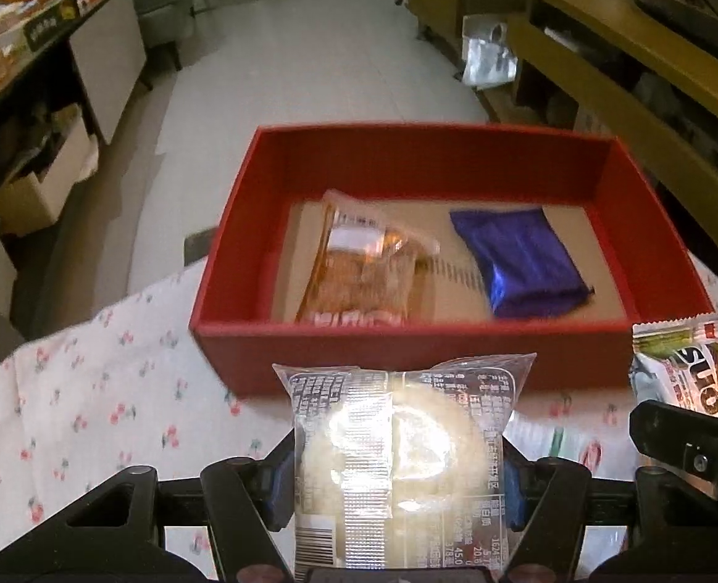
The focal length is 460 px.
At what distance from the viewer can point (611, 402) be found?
0.796 feet

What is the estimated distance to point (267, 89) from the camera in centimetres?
116.3

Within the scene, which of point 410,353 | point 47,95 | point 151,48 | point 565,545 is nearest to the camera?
point 565,545

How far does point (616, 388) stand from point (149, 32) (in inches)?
59.56

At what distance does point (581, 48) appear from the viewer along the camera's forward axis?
53.0 centimetres

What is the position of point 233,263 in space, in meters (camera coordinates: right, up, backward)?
(-0.073, 0.017, -0.262)

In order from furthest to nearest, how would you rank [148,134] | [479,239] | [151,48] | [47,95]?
[151,48] → [148,134] → [47,95] → [479,239]

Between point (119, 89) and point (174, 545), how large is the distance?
3.555ft

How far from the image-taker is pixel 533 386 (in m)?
0.244

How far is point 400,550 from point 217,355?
0.147 m

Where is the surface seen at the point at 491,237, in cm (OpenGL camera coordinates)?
(9.1, 3.9, -31.1)

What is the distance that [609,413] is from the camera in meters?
0.238

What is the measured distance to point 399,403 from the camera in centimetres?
12.8

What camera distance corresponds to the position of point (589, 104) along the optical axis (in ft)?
1.671

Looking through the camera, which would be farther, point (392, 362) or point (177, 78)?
point (177, 78)

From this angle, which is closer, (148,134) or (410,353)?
(410,353)

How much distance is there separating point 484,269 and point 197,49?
1661 mm

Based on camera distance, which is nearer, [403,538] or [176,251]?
[403,538]

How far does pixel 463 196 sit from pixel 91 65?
85.4 cm

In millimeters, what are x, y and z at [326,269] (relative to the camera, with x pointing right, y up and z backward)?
(-20, 13, -279)

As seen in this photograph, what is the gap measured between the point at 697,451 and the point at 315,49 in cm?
153.0

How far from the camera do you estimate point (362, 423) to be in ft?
0.413

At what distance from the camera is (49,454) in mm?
233
